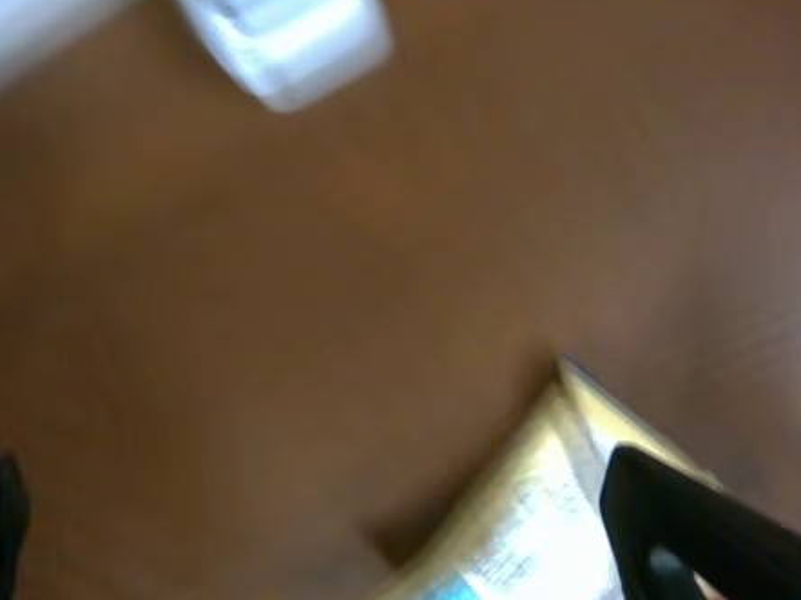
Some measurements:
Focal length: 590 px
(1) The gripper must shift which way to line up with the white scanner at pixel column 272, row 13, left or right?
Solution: Left.
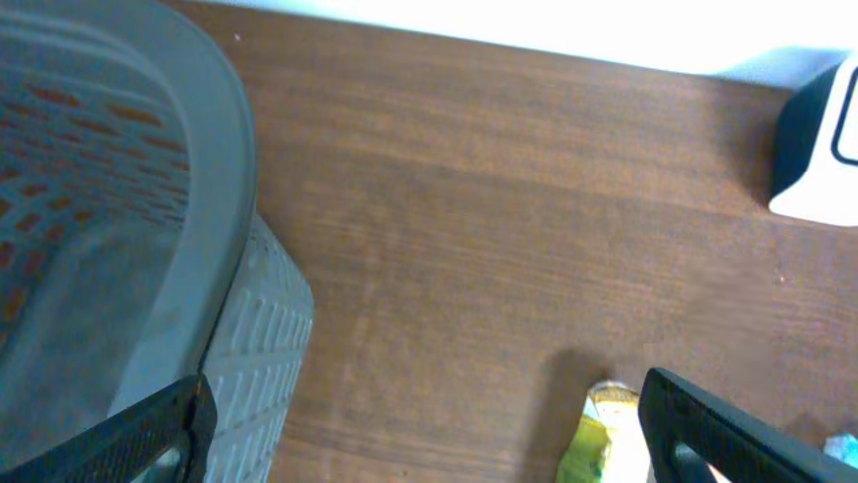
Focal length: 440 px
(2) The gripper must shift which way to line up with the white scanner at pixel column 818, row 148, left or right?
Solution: Right.
